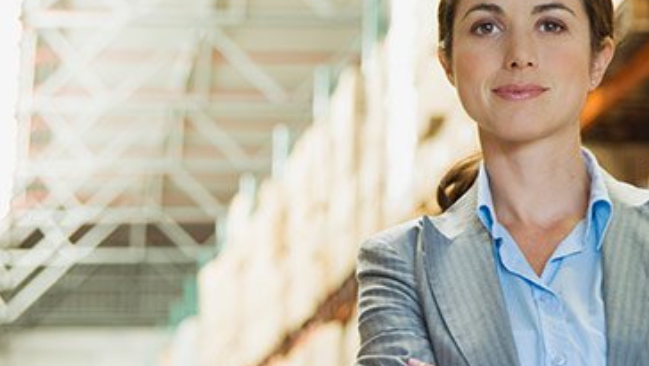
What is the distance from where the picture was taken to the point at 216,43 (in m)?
15.8

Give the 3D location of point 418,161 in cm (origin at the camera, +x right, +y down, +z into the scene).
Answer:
(39, -9, 717)

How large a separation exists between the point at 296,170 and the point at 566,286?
28.1 feet

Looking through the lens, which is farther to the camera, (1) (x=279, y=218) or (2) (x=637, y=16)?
(1) (x=279, y=218)

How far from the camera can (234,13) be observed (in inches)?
551

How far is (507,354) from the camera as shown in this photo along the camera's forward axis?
206 cm

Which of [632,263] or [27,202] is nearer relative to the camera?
[632,263]

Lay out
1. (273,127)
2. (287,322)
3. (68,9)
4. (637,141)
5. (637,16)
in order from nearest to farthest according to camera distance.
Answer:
(637,16) → (637,141) → (287,322) → (68,9) → (273,127)

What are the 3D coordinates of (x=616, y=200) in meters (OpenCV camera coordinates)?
(0.37, 0.02, 2.15)

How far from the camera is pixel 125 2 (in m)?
14.9

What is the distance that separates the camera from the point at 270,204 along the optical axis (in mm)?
11746

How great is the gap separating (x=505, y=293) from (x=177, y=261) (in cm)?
2075

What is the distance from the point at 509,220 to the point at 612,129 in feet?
12.6

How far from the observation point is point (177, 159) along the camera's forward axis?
733 inches

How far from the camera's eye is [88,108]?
53.8ft

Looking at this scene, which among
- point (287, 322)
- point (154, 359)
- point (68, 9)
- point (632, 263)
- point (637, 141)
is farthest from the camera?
point (154, 359)

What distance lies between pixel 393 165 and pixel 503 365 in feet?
18.8

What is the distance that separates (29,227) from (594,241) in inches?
779

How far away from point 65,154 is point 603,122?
1410 cm

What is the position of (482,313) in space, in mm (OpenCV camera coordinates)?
(194, 160, 2099)

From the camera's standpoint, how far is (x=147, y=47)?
53.8 ft

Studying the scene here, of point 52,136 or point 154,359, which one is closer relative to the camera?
point 52,136

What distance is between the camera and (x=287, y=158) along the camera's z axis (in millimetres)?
12494
